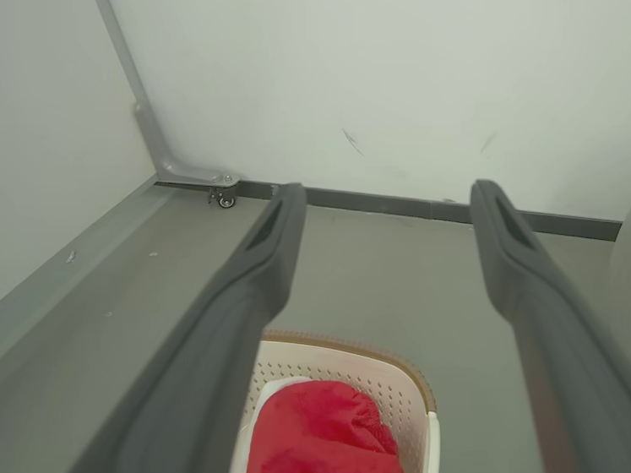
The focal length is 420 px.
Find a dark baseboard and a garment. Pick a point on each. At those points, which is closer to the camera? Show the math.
Dark baseboard: at (416, 208), depth ≈ 87.3 cm
Garment: at (325, 444), depth ≈ 42.5 cm
Compare the depths: 42.5 < 87.3
Answer: garment
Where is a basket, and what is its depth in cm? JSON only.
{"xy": [318, 357], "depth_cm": 50.0}
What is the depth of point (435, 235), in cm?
83.3
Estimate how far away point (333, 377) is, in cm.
50.7
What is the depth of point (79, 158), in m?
0.799
